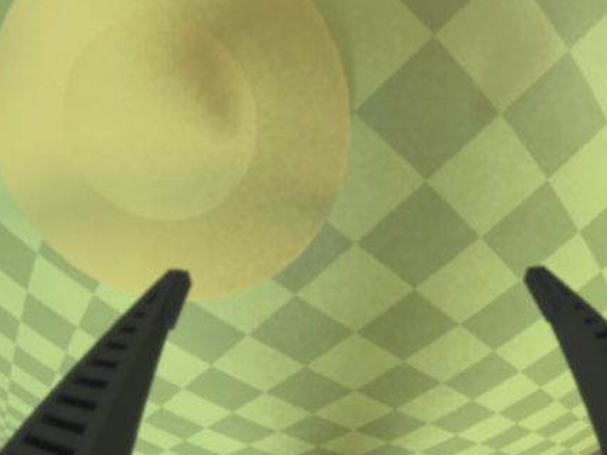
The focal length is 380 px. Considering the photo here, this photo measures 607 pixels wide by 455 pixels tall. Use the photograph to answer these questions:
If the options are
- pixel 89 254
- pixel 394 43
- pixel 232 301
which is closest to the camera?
pixel 394 43

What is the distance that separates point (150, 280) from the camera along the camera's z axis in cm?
17.8

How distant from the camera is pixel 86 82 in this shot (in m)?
0.139

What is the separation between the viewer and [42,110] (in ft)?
0.462

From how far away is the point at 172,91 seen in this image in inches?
5.58

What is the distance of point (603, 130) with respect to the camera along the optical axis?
140 mm

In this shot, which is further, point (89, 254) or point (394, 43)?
point (89, 254)

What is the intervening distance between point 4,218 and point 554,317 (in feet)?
0.908

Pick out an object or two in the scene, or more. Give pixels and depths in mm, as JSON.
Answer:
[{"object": "plate", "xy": [170, 123], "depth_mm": 149}]

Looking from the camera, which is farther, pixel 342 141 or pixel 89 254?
pixel 89 254

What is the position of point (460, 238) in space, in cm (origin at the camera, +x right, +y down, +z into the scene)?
(7.9, 0.6, 17.8)

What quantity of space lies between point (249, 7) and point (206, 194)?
8.4 centimetres

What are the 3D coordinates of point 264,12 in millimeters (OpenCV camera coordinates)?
(-14, -74, 115)

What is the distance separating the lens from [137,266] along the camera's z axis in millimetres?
177

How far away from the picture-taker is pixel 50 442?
54 millimetres

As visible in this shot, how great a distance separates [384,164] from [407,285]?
7.2 cm

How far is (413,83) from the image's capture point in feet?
0.458

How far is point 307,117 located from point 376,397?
0.212 metres
